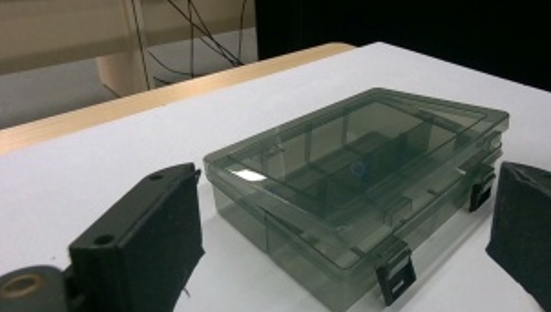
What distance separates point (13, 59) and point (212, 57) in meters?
1.038

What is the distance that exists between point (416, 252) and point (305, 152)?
0.423 ft

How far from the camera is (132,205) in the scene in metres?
0.077

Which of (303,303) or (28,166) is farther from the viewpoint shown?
(28,166)

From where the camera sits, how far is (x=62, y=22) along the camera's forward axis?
59.53 inches

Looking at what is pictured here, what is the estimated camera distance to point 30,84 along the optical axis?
2233mm

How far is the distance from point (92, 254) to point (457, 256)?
10.03 inches

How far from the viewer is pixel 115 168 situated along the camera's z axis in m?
0.355

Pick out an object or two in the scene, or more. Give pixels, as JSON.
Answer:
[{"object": "box", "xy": [358, 183]}]

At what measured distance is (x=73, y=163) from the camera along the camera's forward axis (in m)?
0.362

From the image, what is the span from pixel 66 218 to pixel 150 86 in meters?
1.610

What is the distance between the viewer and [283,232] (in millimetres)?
231

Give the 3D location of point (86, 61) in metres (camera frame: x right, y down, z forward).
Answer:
(-1.134, -0.575, 2.519)

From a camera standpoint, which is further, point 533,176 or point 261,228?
point 261,228

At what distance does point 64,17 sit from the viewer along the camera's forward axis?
4.941 ft

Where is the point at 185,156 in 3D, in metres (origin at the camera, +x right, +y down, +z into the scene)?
(-0.081, 0.000, 0.371)

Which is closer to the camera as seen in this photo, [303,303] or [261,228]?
[303,303]

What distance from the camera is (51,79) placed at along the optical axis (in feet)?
7.555
